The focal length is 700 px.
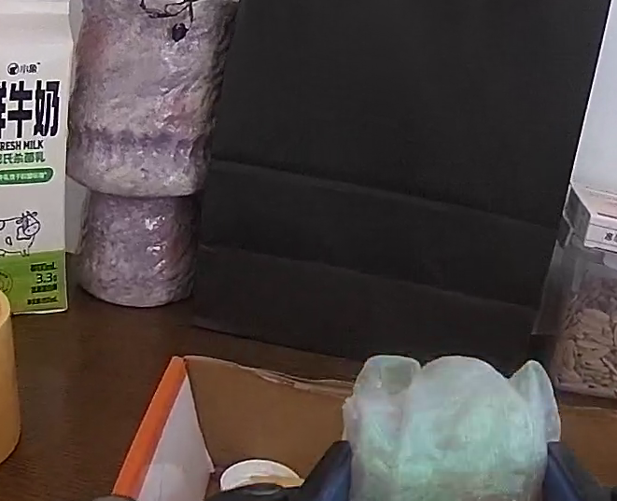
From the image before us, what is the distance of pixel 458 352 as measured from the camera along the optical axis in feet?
1.633

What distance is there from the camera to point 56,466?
0.346 metres

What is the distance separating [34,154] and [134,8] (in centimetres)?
12.1

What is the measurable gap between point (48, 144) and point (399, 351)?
296mm

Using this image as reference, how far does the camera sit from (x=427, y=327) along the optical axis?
498 mm

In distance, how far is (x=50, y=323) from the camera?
0.497 m

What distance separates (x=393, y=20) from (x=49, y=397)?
0.328 m

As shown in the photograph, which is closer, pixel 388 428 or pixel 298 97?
pixel 388 428

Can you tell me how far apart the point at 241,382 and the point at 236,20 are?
260 millimetres

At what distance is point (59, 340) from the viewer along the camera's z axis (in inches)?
18.73

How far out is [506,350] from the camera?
19.33 inches

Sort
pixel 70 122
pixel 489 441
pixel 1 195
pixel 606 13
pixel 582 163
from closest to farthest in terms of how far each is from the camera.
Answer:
pixel 489 441
pixel 606 13
pixel 1 195
pixel 70 122
pixel 582 163

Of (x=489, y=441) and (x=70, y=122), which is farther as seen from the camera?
(x=70, y=122)

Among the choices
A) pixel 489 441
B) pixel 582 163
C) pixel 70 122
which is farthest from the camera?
pixel 582 163

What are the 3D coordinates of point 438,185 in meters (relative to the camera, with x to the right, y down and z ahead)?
(0.088, -0.045, 0.471)

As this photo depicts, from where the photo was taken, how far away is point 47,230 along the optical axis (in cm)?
48.9

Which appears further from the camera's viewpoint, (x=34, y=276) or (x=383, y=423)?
(x=34, y=276)

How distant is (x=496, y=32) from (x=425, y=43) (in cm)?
4.8

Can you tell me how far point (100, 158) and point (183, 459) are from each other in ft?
0.863

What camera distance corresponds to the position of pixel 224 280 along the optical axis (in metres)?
0.518

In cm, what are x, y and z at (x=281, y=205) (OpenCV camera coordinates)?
(-2.0, -3.2, 49.6)

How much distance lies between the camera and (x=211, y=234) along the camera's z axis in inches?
20.12

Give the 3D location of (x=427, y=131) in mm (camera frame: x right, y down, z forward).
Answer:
(79, -81, 463)
